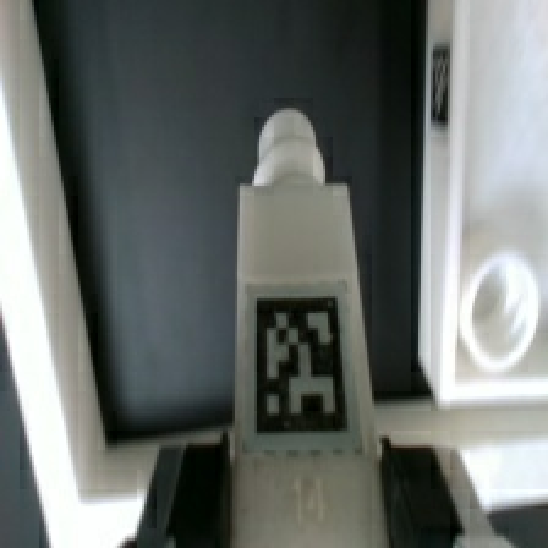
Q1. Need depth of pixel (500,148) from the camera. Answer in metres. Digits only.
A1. 0.185

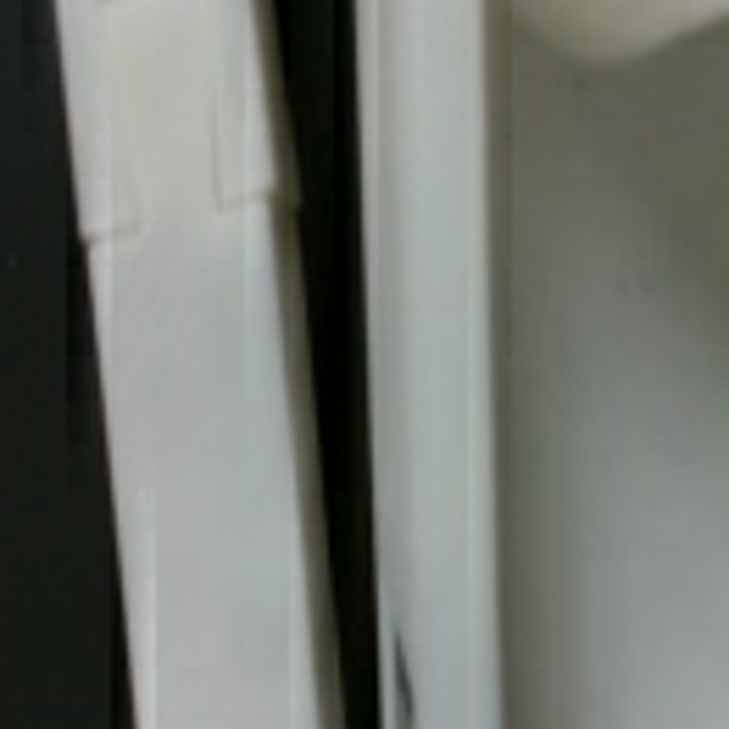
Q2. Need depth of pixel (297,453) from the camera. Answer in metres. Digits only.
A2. 0.101

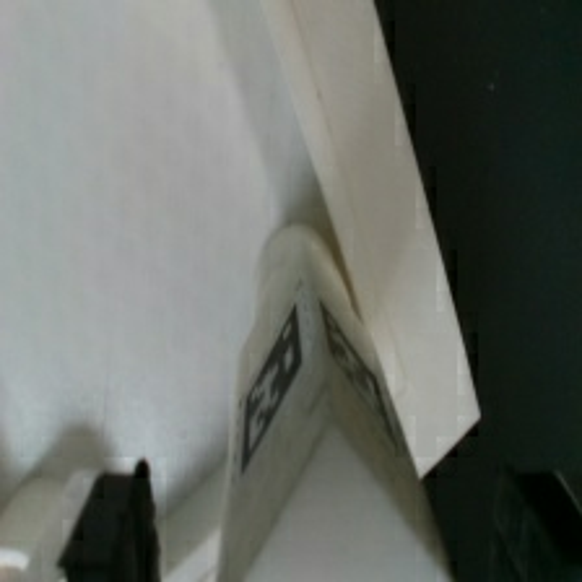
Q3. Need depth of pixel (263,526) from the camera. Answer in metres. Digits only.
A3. 0.069

